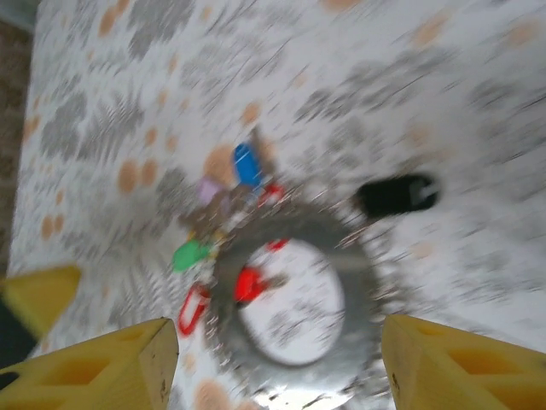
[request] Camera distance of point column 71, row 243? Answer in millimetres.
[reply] Around 439 millimetres.
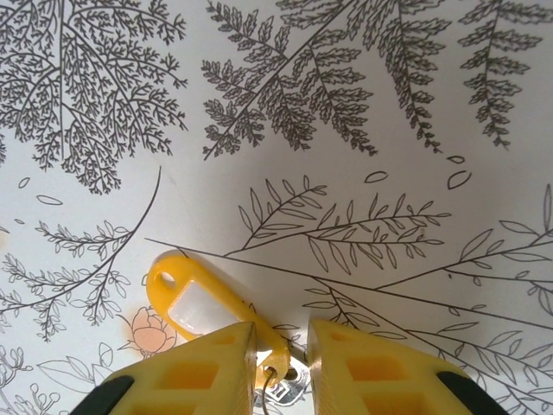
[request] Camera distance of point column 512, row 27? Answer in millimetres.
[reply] Around 61 millimetres.
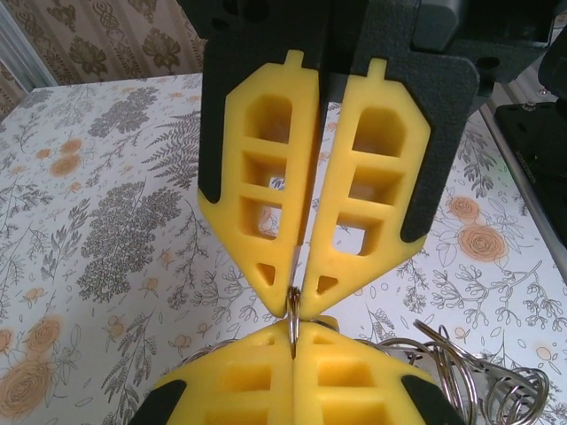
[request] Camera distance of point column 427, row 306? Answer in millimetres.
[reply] Around 274 millimetres.
